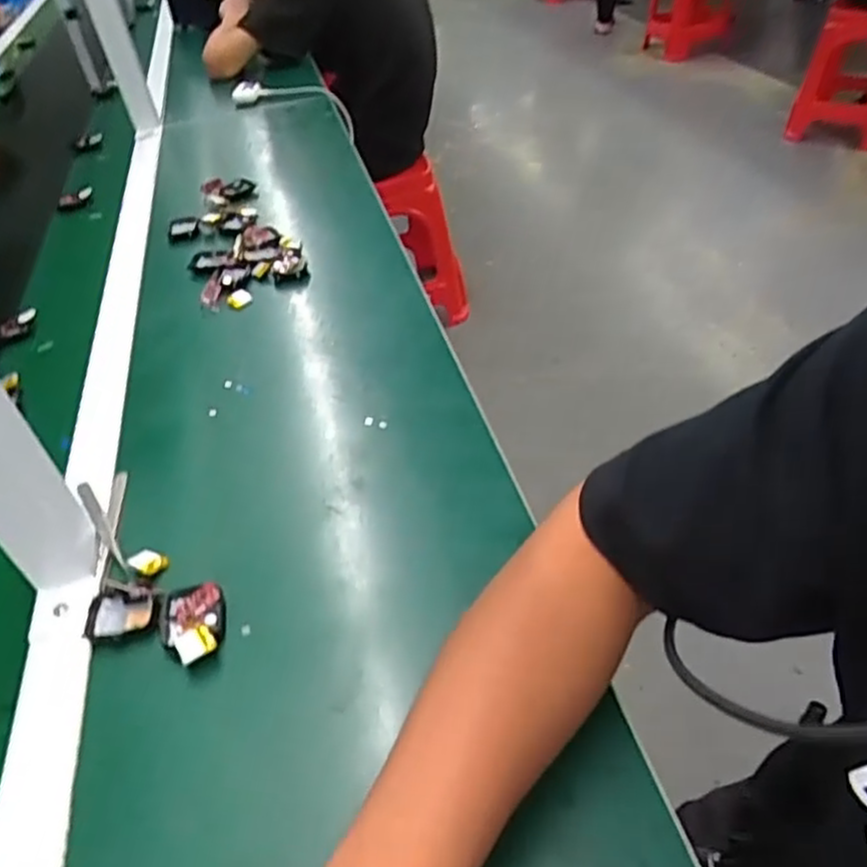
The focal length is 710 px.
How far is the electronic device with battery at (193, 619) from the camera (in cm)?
45.1
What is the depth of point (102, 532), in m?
0.51
